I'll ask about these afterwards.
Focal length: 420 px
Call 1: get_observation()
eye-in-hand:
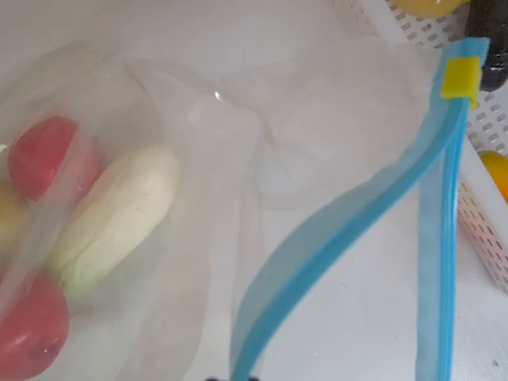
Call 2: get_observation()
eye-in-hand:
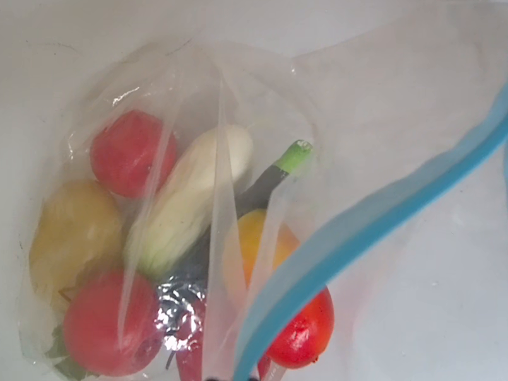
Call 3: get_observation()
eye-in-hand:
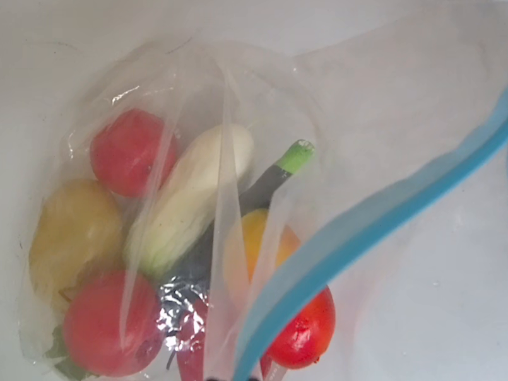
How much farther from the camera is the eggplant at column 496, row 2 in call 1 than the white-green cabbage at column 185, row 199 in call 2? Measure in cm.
5.8 centimetres

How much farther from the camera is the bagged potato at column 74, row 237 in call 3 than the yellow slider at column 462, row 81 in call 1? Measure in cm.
16.1 centimetres

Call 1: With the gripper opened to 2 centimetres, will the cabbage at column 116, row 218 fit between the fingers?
no

